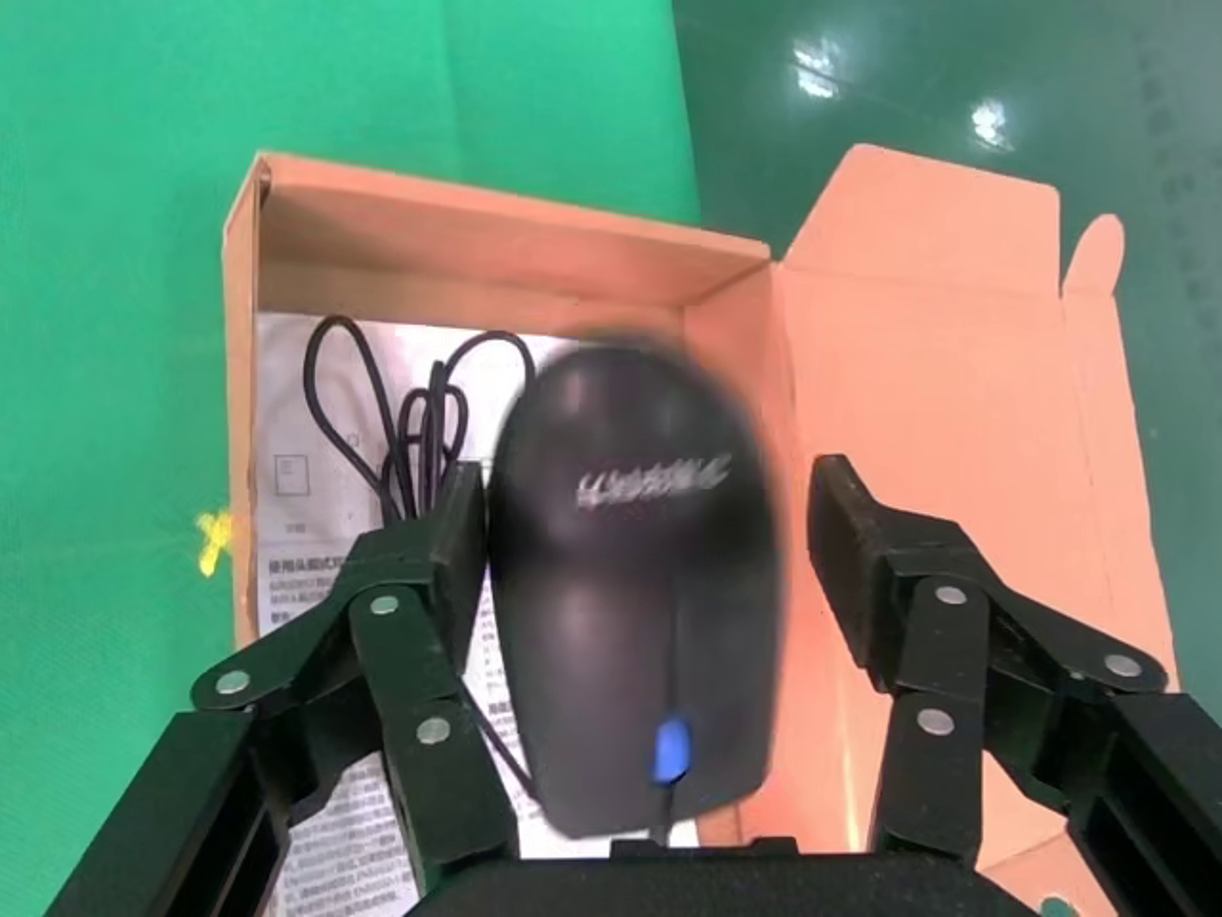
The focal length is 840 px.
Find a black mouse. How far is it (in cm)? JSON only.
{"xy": [631, 501], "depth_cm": 13.3}
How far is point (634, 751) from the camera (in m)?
0.140
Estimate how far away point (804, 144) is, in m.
0.435
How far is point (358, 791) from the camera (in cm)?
23.9
